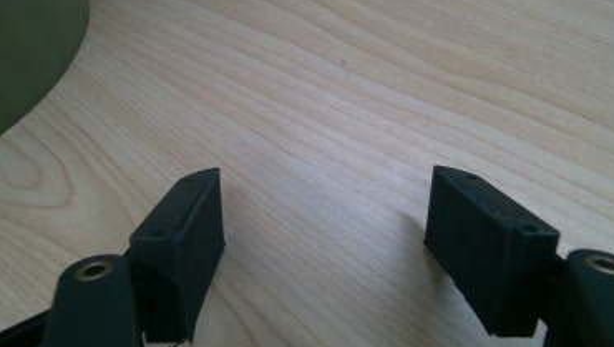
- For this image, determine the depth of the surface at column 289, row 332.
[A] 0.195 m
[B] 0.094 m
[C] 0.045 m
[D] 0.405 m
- [B]
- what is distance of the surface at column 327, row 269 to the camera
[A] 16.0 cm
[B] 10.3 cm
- [B]
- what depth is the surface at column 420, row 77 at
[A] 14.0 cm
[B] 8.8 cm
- [A]
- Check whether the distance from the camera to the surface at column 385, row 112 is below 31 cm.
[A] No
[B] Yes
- [B]
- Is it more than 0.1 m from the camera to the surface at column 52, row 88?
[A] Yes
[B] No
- [A]
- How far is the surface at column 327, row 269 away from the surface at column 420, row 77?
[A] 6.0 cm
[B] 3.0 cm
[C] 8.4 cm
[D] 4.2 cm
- [C]
